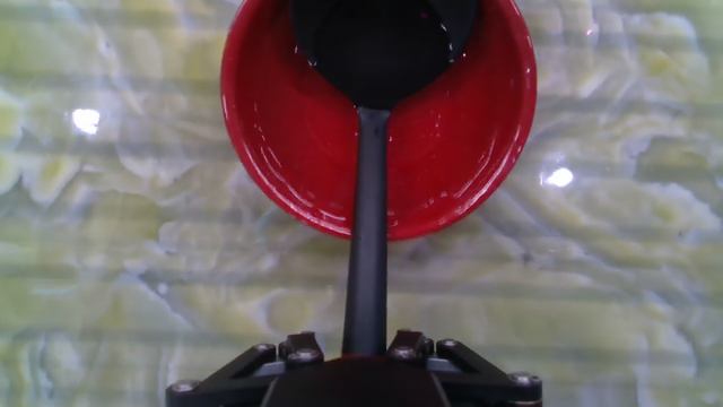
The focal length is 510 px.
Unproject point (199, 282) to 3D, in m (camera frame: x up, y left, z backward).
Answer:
(-0.052, 0.104, -0.322)

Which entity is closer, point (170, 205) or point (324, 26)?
point (324, 26)

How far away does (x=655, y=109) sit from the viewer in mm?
320

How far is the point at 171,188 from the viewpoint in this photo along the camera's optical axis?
12.53 inches

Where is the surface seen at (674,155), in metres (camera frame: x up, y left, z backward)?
(0.027, -0.195, -0.322)

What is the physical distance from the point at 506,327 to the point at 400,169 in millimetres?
123

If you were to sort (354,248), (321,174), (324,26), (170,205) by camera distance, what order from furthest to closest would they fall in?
1. (170,205)
2. (321,174)
3. (324,26)
4. (354,248)

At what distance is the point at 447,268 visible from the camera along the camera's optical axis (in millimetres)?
324

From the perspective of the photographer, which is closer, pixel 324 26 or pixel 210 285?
pixel 324 26

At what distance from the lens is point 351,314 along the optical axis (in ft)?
0.703

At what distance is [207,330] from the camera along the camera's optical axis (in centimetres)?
32.5

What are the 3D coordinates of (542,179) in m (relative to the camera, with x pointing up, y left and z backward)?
(0.012, -0.112, -0.322)

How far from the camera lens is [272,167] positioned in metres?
0.279

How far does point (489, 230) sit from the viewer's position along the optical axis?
12.73 inches

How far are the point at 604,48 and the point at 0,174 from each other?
381 millimetres

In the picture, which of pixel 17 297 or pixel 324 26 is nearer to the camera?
pixel 324 26

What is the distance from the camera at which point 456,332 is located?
32.7 cm

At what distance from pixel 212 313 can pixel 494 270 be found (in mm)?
180

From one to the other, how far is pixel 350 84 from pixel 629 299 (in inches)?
8.77

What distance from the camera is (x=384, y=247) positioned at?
0.238 m

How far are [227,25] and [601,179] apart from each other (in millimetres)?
250

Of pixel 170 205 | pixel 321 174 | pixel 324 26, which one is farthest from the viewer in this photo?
pixel 170 205

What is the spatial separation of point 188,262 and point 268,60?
0.136 m
